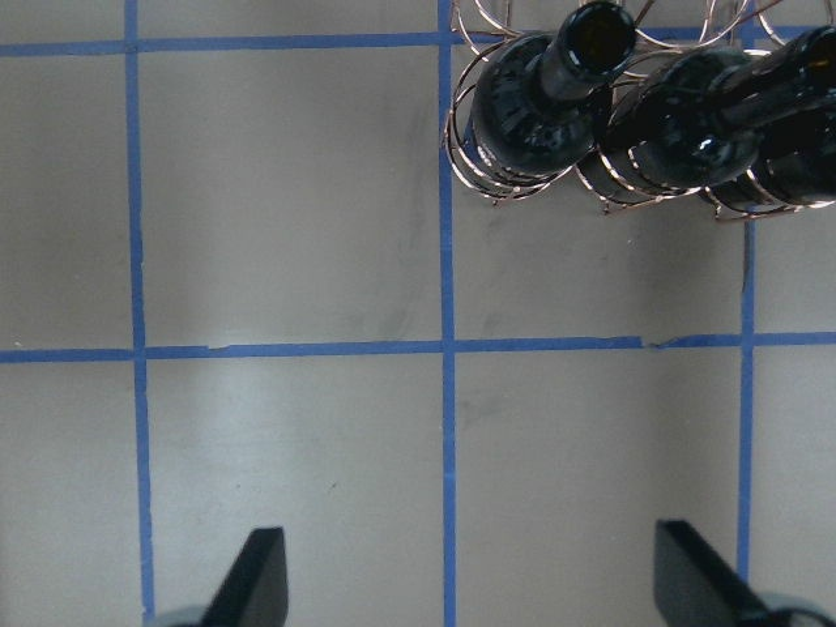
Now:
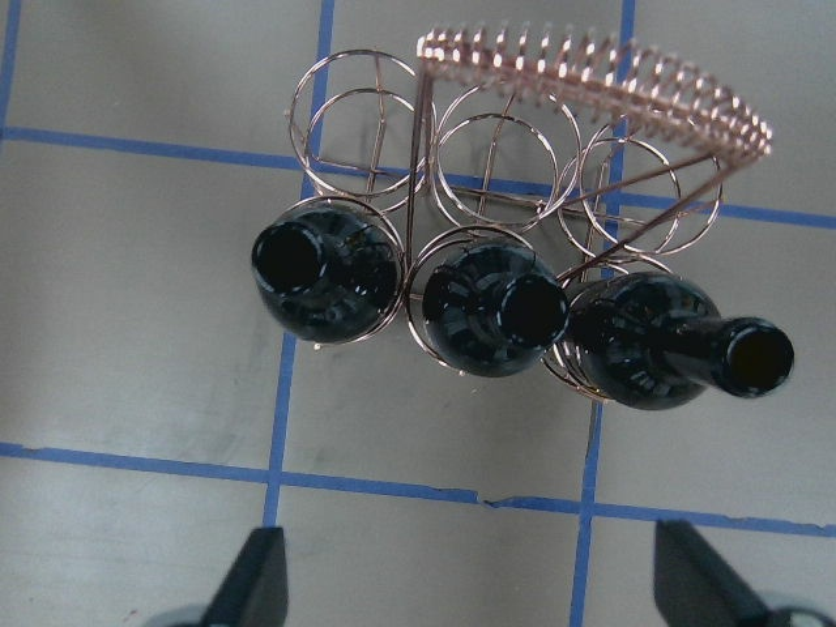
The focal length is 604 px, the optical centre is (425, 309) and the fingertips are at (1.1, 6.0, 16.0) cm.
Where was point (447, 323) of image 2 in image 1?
[668, 135]
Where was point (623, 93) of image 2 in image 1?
out of view
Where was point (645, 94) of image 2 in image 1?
out of view
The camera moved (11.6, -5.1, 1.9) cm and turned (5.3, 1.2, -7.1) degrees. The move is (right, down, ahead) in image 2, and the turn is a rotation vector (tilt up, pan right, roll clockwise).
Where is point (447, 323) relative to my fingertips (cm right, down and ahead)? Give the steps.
Match in image 1: (668, 135)
Lens distortion: small
With the camera's turn undone = (668, 135) rotated by (-5.3, -1.2, 7.1) degrees = (665, 225)
Shift in x = 665 - 447 = 218 px
Pixels from centre = 665 - 425 = 240 px
Depth = (focal length · move right - pixels from centre · move ahead) / shift = (604 · 11.6 - 240 · 1.9) / 218 = (7006.4 - 456) / 218 = 6550.4 / 218 = 30.0 cm
Right of the camera = (x - centre x) · depth / focal length = (447 - 425) · 30.0 / 604 = 1.1 cm
Down from the camera = (y - centre y) · depth / focal length = (323 - 309) · 30.0 / 604 = 0.7 cm
From the fingertips = (right, down, depth) - fingertips = (1.1, 0.7, 30.0) - (1.1, 6.0, 16.0) = (0.0, -5.3, 14.0) cm
Would closing now pinch that exact spot? no
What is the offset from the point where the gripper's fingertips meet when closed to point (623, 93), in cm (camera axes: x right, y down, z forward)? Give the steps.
Match in image 1: out of view, so can't triangulate
Estimated depth ≈ 15.8 cm
Right of the camera = (x - centre x) · depth / focal length = (623 - 425) · 15.8 / 604 = 5.2 cm
Down from the camera = (y - centre y) · depth / focal length = (93 - 309) · 15.8 / 604 = -5.7 cm
From the fingertips = (right, down, depth) - fingertips = (5.2, -5.7, 15.8) - (1.1, 6.0, 16.0) = (4.1, -11.7, -0.2) cm
Would closing now pinch that exact spot? no
